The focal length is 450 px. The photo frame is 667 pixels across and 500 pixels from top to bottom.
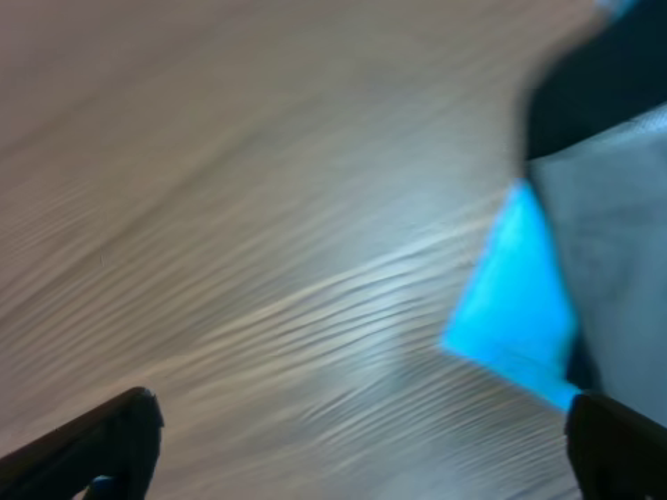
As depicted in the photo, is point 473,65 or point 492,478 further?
point 473,65

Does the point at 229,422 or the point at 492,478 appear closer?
the point at 492,478

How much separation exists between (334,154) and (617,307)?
19.7 centimetres

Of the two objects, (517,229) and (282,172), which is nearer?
(517,229)

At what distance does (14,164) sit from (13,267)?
0.278ft

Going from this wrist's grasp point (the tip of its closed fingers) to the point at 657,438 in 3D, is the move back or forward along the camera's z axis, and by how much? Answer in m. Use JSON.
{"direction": "back", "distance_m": 0.029}

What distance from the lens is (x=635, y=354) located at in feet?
0.749

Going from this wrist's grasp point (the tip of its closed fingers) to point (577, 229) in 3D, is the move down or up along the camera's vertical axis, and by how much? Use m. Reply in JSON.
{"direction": "up", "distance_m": 0.046}

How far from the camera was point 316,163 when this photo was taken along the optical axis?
0.312 m

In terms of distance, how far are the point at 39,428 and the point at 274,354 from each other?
0.651ft

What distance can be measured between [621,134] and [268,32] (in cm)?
24.7

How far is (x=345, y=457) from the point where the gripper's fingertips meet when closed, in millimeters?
219

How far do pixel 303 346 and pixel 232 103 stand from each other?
183 mm

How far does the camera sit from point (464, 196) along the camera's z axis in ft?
0.928

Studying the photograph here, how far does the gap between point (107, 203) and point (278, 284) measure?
0.505 ft

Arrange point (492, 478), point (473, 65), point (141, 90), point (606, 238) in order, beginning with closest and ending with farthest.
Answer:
point (606, 238), point (492, 478), point (473, 65), point (141, 90)

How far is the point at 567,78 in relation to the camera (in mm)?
261

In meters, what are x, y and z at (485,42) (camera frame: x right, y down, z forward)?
(0.100, -0.136, 0.288)

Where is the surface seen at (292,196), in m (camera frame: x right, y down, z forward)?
(-0.028, -0.037, 0.315)

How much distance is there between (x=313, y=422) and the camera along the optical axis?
0.975 ft

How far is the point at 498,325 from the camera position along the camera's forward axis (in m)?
0.270

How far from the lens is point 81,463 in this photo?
0.073m

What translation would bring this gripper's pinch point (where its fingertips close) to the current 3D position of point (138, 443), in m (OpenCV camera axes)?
(-0.044, 0.003, -0.006)

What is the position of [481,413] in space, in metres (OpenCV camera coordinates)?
(0.091, 0.100, 0.269)

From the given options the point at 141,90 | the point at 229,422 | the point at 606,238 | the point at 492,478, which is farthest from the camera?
the point at 141,90

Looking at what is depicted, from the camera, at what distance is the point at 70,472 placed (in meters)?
0.070

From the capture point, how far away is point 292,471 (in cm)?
29.8
